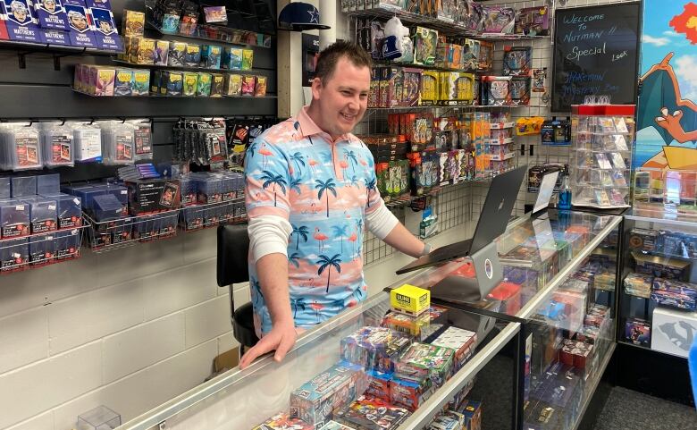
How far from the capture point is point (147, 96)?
8.77 feet

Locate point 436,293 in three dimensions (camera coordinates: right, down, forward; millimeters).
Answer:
(284, 254, 1847)

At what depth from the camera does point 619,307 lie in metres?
3.54

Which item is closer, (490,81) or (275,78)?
(275,78)

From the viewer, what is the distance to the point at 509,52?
528 cm

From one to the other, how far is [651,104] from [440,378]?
4.52m

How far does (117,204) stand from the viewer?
7.90 ft

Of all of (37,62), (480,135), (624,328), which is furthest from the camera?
(480,135)

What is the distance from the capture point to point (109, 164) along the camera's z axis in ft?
8.20

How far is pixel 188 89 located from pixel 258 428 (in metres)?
1.99

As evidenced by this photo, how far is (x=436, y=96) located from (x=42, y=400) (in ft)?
10.4

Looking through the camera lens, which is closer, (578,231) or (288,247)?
(288,247)

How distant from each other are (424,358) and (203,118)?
1991 millimetres

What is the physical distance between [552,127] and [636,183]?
1475mm

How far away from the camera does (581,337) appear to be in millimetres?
2947

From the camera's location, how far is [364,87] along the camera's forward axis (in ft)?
6.18

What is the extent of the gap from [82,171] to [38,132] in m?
0.31

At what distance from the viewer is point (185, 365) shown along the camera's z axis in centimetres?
315

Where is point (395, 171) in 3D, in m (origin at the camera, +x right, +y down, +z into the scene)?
(0.31, -0.29, 3.83)

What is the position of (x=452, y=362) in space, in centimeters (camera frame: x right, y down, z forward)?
(25, 36, 140)

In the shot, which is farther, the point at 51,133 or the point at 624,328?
the point at 624,328

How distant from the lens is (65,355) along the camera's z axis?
2.58 metres

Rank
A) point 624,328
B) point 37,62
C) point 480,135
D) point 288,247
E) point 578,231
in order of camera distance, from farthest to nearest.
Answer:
point 480,135 > point 624,328 > point 578,231 > point 37,62 > point 288,247
